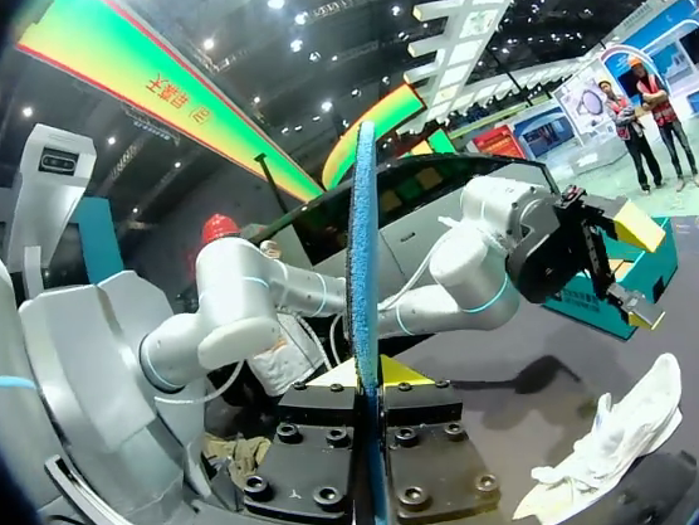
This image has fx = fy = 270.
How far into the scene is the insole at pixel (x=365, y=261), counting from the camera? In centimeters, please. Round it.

9 cm

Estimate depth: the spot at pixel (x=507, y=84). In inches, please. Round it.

218 in

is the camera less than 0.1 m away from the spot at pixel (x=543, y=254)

no

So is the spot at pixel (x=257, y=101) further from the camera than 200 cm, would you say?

yes

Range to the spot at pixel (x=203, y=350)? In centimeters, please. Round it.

36 cm

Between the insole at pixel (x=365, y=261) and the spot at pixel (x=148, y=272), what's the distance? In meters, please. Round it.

8.00 m

